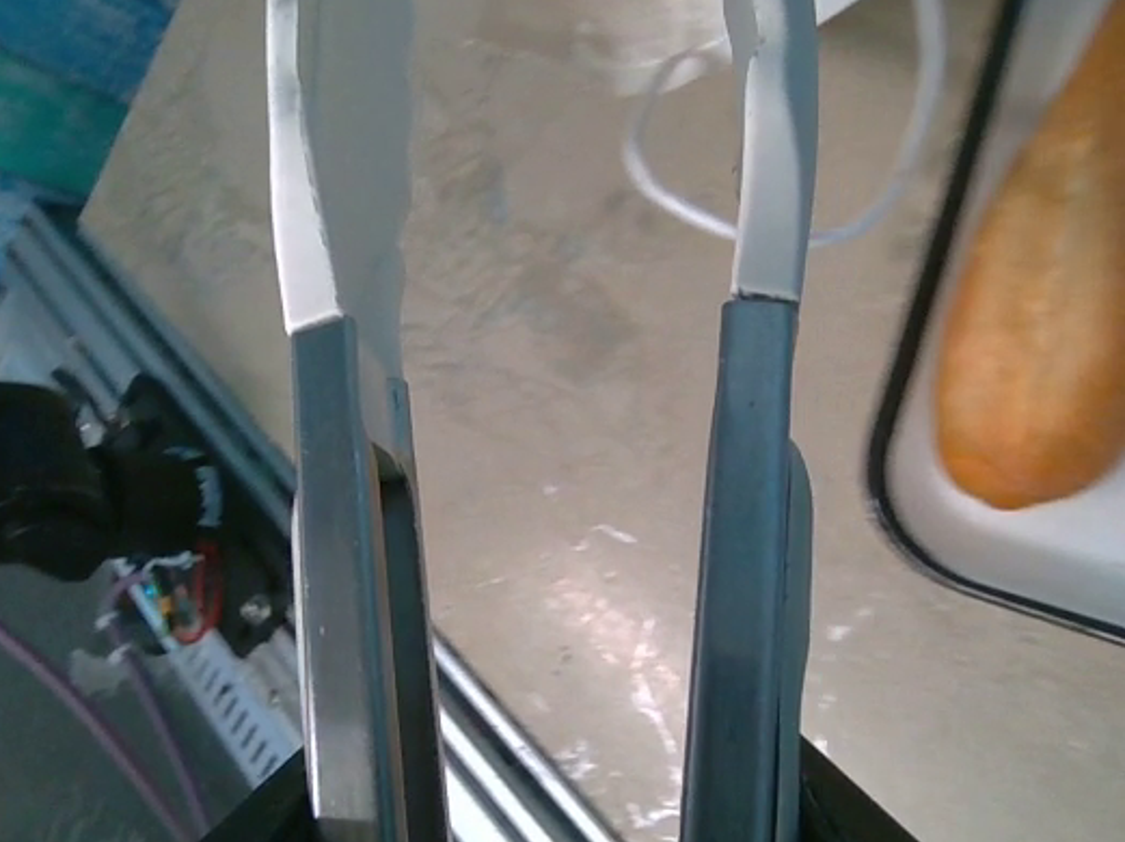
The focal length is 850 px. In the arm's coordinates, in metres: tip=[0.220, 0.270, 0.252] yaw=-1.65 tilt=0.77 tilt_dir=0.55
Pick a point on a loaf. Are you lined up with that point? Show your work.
Loaf: at (1072, 245)
Where the gripper would land if it went straight down: (555, 764)
Offset right in the picture ≈ 0.061 m
Offset up in the picture ≈ 0.113 m
Picture right, in the arm's axes = (cos(yaw), sin(yaw)) = (cos(-1.65), sin(-1.65)) = (-0.079, -0.997)
Picture up, in the arm's axes = (-sin(yaw), cos(yaw)) = (0.997, -0.079)
Move = offset right * picture right + offset up * picture up = 0.061 * (-0.079, -0.997) + 0.113 * (0.997, -0.079) = (0.108, -0.070) m
Target = tip + move = (0.220, 0.270) + (0.108, -0.070) = (0.328, 0.200) m
Length of the move = sqrt(0.108^2 + (-0.070)^2) = 0.129 m
Lined up (within 0.02 m)? 0.129 >= 0.02, so no
